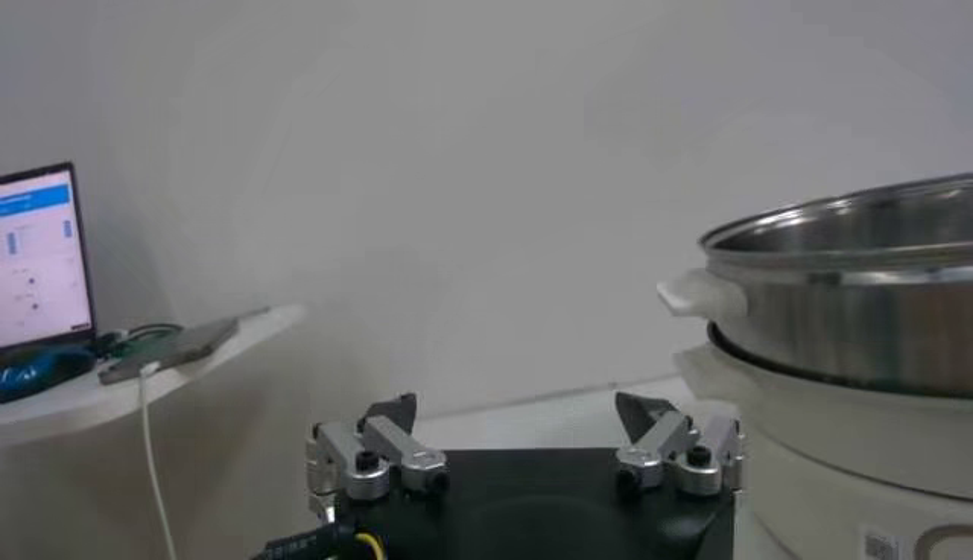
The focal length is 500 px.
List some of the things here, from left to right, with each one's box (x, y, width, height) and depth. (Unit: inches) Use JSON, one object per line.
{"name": "laptop", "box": [0, 163, 96, 193], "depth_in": 26.2}
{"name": "blue object", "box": [0, 345, 96, 58], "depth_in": 16.4}
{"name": "gray flat device", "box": [99, 318, 140, 67], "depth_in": 17.2}
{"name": "stainless steel steamer pot", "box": [658, 173, 315, 224], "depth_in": 9.6}
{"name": "white electric cooker", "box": [658, 175, 315, 385], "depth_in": 10.3}

